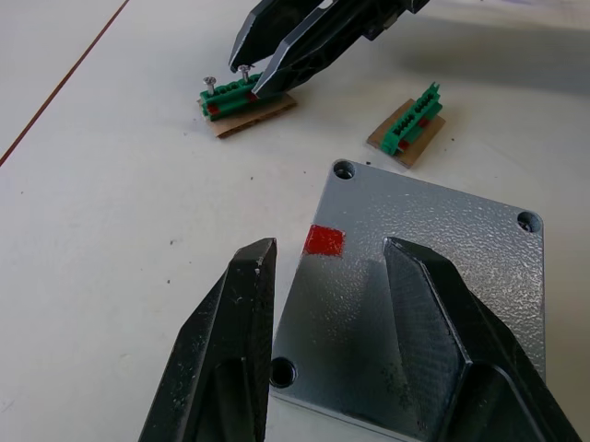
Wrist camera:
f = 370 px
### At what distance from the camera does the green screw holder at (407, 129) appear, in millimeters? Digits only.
190

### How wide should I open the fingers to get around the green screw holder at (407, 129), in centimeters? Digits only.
1.4

